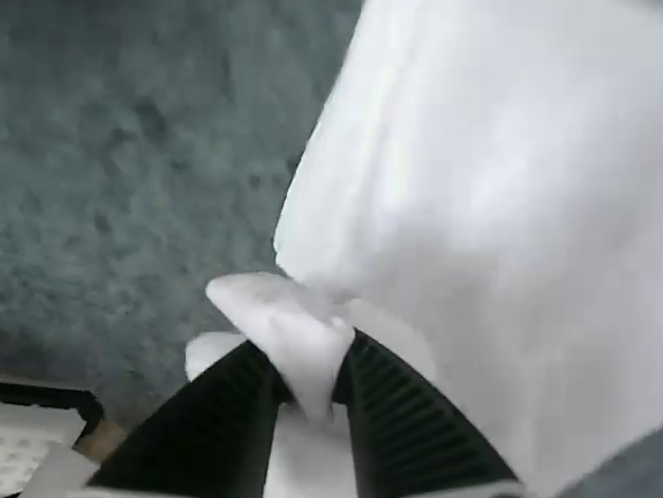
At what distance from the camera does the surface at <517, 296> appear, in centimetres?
20.1 cm
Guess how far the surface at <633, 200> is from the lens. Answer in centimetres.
19.4 cm
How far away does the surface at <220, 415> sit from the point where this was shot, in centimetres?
9.7 cm
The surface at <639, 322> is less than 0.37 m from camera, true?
yep
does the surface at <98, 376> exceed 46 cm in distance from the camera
nope
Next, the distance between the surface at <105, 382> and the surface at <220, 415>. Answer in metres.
0.157 m
